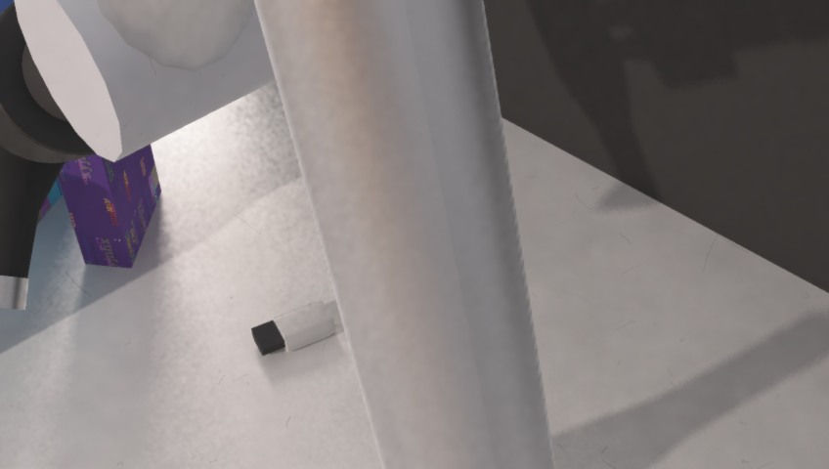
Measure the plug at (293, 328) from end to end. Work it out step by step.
Real size ~ 5.9 cm
Opposite edges: (256, 344), (330, 314)
Apparent size = sqrt((330 - 256)**2 + (344 - 314)**2) = 80 px
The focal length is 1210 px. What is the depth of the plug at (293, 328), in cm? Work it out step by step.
Distance from the camera = focal length * real size / apparent size = 1210 * 5.9 / 80 = 89.2 cm
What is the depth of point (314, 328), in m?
0.89
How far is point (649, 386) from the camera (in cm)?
86.9
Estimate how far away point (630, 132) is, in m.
0.97
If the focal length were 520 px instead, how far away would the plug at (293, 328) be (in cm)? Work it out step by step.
Distance from the camera = focal length * real size / apparent size = 520 * 5.9 / 80 = 38.4 cm
